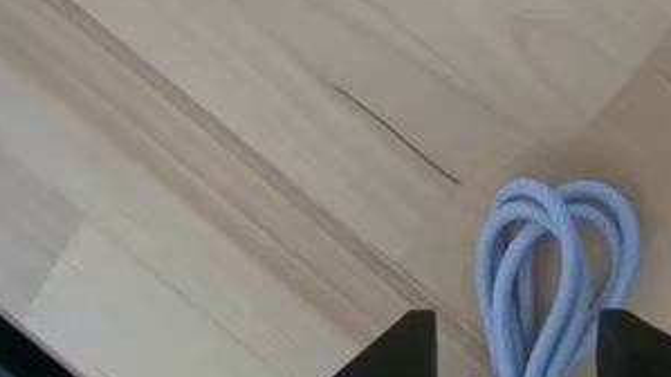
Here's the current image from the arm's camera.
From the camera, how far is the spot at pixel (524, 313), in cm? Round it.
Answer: approx. 17 cm
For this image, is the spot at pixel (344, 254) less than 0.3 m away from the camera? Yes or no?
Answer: yes
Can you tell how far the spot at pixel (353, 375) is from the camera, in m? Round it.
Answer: approx. 0.08 m
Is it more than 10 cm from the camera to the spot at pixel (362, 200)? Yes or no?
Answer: yes
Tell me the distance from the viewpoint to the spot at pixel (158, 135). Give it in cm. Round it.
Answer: approx. 20 cm
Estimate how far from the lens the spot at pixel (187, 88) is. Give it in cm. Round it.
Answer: approx. 19 cm
